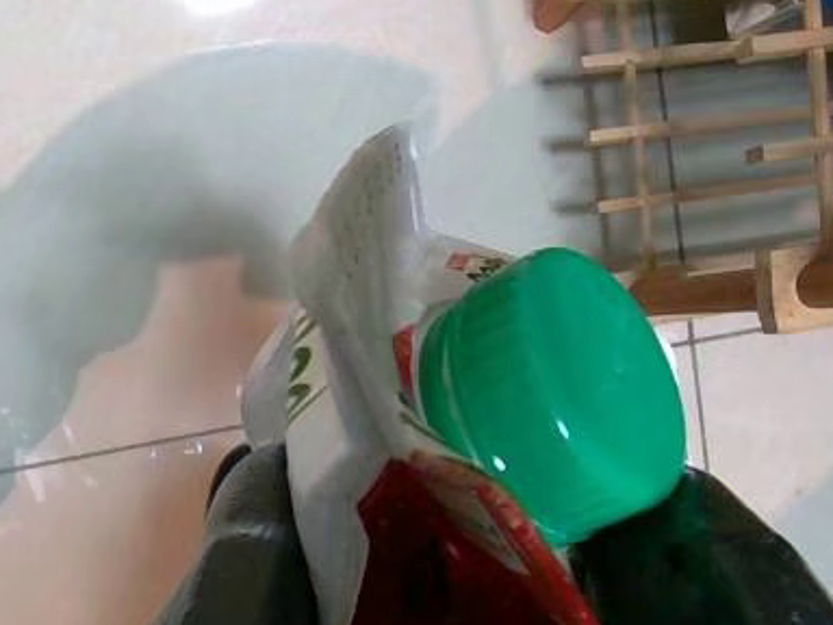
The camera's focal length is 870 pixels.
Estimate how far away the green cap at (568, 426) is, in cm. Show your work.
Real size ≈ 2.3 cm
Endpoints: (487, 281), (620, 518)
Size in the image = √((620 - 487)² + (518 - 281)²) = 272 px
Depth = focal length × real size / size in the image = 870 × 2.3 / 272 = 7.4 cm
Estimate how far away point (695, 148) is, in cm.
64.1
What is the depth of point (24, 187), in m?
0.599
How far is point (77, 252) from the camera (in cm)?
61.0
